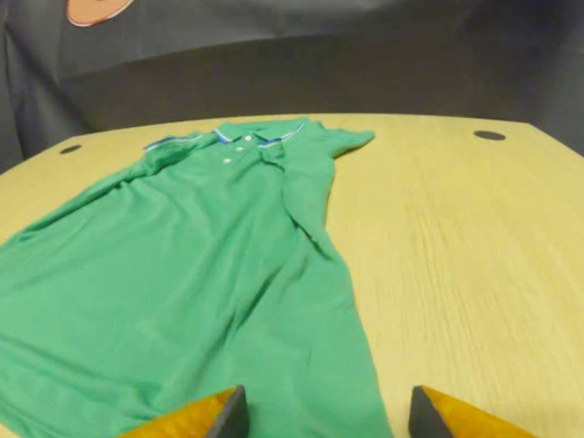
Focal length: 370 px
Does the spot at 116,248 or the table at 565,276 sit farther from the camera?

spot at 116,248

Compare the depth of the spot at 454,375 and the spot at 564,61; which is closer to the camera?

spot at 454,375

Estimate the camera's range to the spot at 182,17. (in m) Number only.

0.620

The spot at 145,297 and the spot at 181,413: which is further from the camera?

spot at 145,297

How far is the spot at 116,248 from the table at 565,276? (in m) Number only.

0.379

